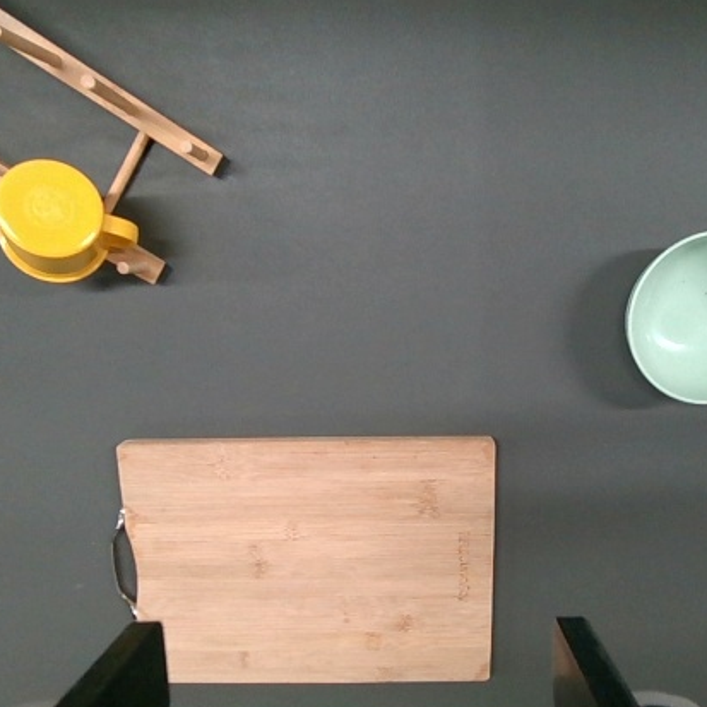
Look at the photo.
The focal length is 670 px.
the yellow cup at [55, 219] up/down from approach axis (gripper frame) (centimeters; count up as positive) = 16.6
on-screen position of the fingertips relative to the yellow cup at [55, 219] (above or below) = below
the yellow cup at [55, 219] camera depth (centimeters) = 44.5
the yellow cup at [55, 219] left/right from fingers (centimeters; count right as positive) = -22.6
